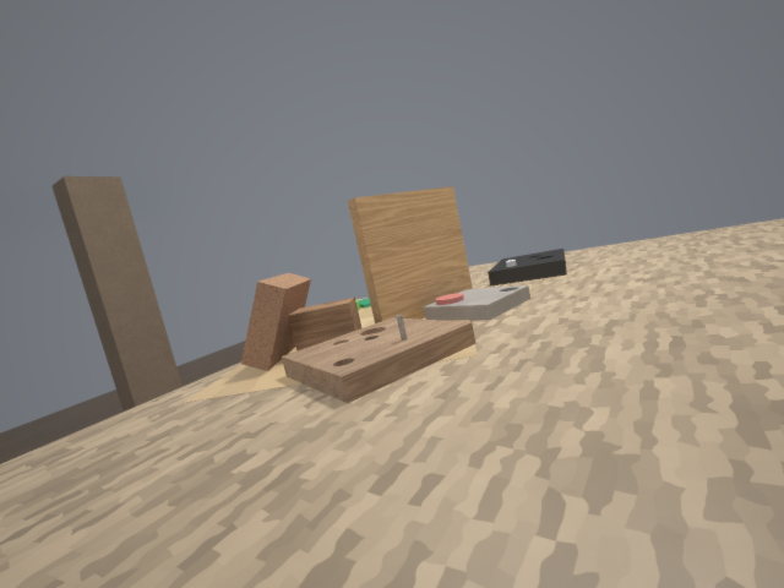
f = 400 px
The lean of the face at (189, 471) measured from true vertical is 90°.
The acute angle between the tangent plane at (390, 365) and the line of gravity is 0°.
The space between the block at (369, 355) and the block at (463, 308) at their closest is 73 mm.
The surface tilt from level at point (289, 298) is 64°.
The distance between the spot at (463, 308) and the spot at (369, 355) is 215 mm.
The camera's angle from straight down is 83°.
